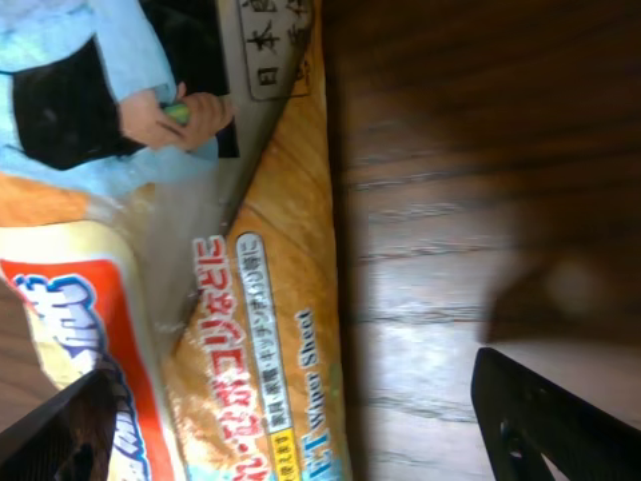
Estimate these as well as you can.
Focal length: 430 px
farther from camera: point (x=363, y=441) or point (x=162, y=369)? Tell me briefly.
Point (x=363, y=441) is more distant.

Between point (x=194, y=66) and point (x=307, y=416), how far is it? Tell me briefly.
Roughly 7.5 cm in a straight line.

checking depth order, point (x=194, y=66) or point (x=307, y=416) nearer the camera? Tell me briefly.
I'd say point (x=194, y=66).

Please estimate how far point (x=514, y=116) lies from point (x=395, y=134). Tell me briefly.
Around 2.3 cm.

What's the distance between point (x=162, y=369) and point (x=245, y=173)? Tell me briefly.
About 4.4 cm apart.

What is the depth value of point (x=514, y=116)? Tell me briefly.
That's 8.7 cm.

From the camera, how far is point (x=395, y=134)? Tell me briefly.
Roughly 9.5 cm.

